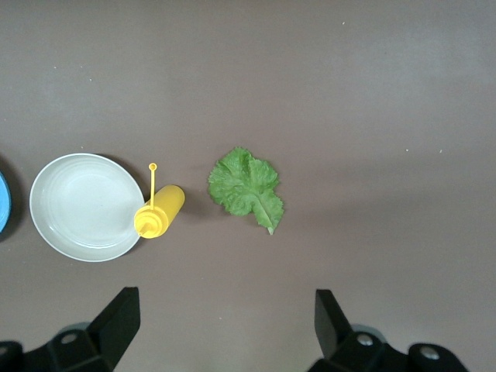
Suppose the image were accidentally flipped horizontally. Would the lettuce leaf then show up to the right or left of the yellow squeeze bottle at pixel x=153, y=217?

left

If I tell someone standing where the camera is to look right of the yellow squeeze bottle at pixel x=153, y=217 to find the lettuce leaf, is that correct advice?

yes

